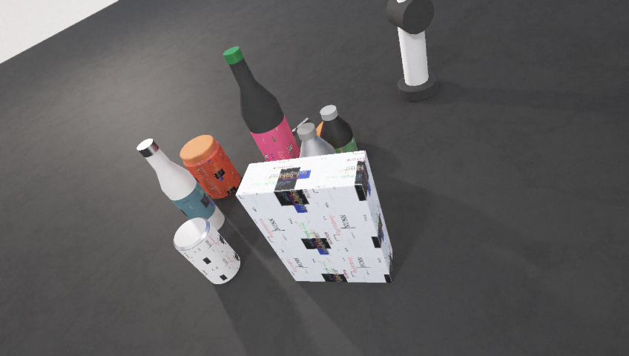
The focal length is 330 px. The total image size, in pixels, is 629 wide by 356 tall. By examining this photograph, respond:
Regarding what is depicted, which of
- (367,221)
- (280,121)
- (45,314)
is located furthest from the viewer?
(45,314)

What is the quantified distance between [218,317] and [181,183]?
0.811 ft

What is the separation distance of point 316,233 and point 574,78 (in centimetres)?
66.3

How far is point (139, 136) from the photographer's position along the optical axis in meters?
1.161

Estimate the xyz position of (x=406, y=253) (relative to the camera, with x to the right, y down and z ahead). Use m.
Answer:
(0.149, 0.122, 0.535)

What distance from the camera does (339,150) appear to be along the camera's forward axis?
62.1 cm

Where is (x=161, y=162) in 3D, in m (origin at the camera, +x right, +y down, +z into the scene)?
(-0.273, -0.027, 0.591)

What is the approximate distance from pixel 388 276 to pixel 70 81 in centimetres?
234.4

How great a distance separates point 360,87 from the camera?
3.070ft

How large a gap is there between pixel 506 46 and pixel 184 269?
940 mm

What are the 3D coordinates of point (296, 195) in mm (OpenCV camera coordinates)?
(-22, 21, 393)

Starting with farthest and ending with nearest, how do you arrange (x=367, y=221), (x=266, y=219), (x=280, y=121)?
(x=280, y=121) → (x=266, y=219) → (x=367, y=221)

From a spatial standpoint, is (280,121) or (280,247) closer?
(280,247)

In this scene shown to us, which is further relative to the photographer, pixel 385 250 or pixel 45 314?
pixel 45 314

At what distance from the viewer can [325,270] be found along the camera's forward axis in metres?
0.516

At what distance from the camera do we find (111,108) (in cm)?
145.2

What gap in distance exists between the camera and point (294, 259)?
19.97 inches

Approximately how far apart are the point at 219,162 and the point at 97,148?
75.0 cm

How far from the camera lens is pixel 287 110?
971mm

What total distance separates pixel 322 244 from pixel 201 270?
243mm

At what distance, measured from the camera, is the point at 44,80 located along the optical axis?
7.429 ft

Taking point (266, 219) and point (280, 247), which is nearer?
point (266, 219)

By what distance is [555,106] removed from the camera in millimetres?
659
